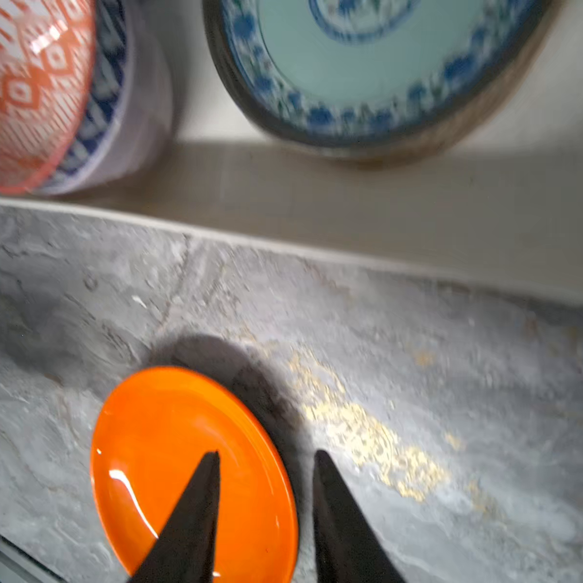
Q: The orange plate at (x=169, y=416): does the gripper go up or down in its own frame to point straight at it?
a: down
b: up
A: a: down
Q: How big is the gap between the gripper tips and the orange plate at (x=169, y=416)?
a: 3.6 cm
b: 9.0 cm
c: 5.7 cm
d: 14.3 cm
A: d: 14.3 cm
